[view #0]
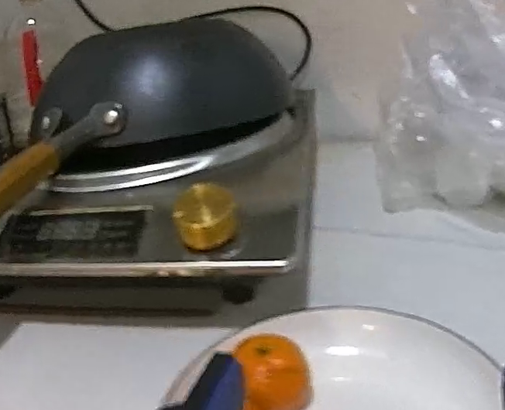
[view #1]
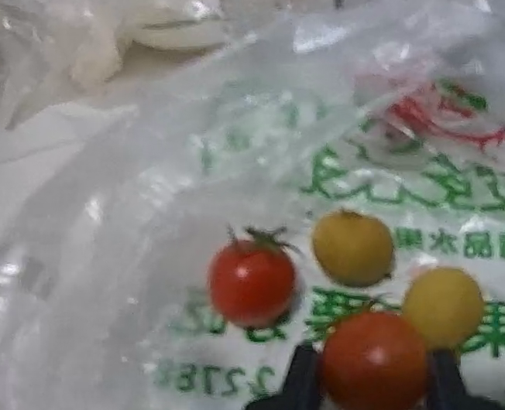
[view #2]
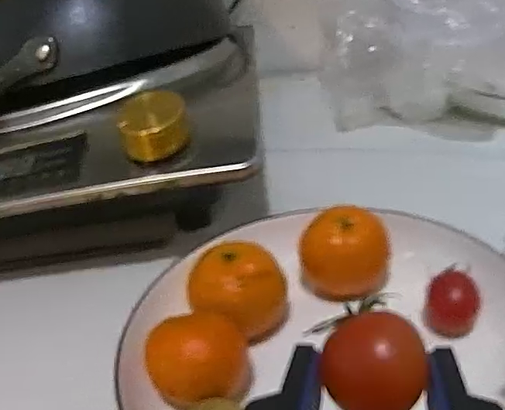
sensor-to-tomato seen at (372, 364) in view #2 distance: 10 centimeters
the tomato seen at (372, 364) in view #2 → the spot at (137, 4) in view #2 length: 36 centimeters
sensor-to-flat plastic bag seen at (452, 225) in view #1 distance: 16 centimeters
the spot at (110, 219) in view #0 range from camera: 32 centimeters
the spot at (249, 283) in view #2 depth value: 19 centimeters
